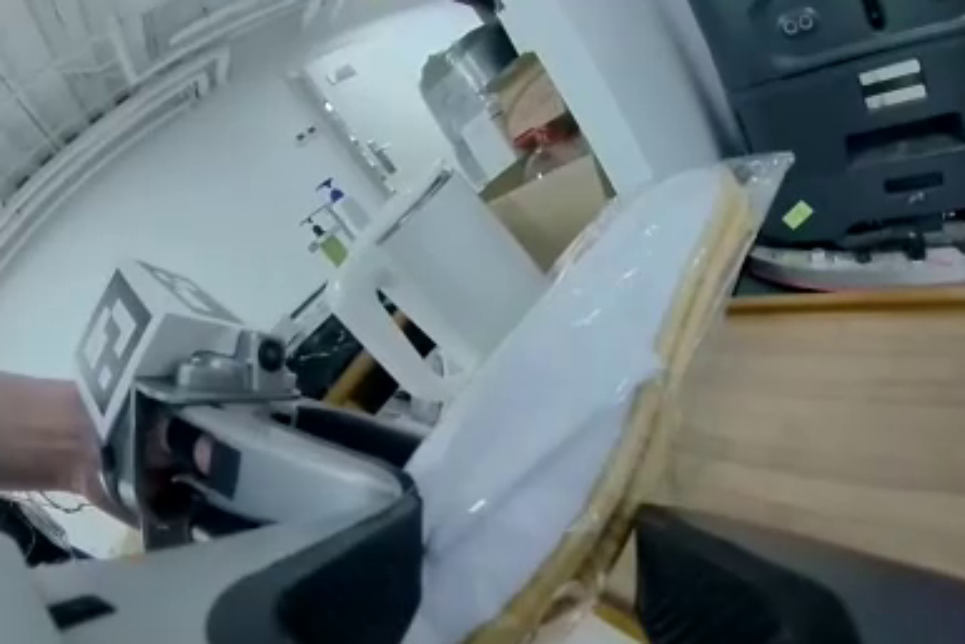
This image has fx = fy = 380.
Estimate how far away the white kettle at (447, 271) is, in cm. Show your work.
Real size ≈ 16.5 cm
Edges: (369, 350), (498, 221)
Size in pixels = √((498 - 369)² + (350 - 221)²) = 182 px
Depth = focal length × real size / size in pixels = 380 × 16.5 / 182 = 34.5 cm
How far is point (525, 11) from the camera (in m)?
0.523
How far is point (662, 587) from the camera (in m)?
0.072
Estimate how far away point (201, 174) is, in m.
2.128
